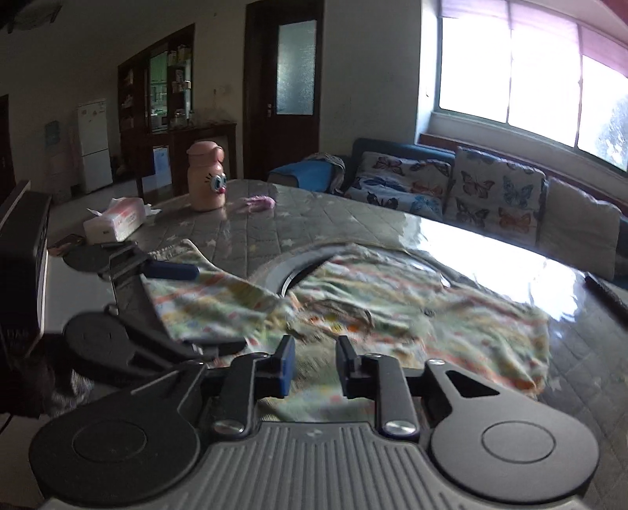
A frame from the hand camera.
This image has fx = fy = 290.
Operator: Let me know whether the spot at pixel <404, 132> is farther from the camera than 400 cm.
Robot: no
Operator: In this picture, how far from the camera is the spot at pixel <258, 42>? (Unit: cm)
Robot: The depth is 216.7 cm.
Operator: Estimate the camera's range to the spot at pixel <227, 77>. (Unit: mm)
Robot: The camera is 2366 mm from the spot at pixel <227, 77>.
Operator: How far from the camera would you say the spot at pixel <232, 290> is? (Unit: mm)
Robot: The spot at pixel <232, 290> sits about 355 mm away.
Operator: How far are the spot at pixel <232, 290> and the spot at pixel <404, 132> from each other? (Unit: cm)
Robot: approx 195.9 cm
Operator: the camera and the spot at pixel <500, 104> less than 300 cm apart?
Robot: yes
